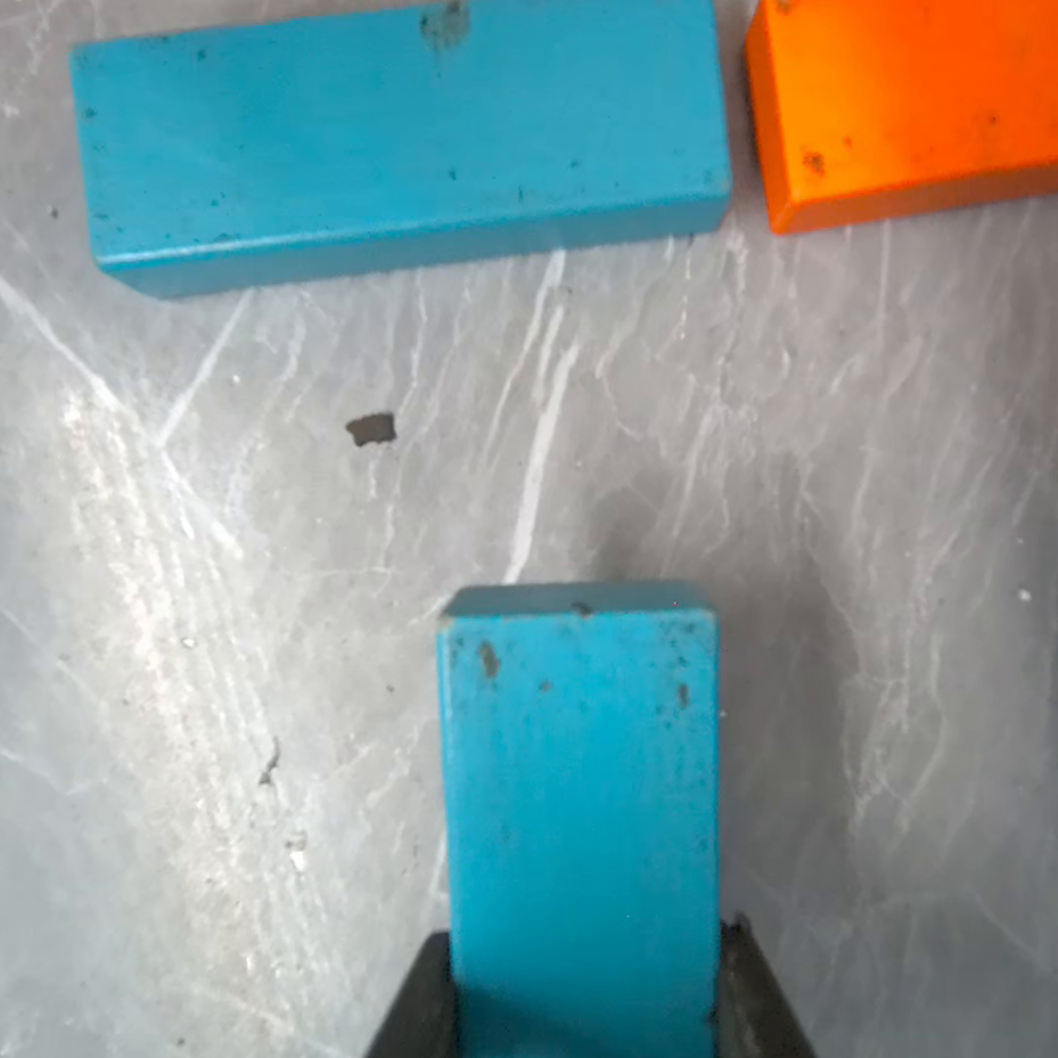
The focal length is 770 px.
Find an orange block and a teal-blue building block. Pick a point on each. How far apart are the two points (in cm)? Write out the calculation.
Orange block: pixel (1055, 66), depth ≈ 10.7 cm
Teal-blue building block: pixel (470, 129), depth ≈ 10.6 cm
Difference across the image ≈ 8.2 cm
Depth difference = 10.7 − 10.6 = 0.1 cm
Distance = √(difference across the image² + depth difference²) = √(8.2² + 0.1²) = 8.2 cm
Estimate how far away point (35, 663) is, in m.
0.120
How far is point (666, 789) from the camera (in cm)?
8.0
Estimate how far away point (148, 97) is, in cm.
10.5
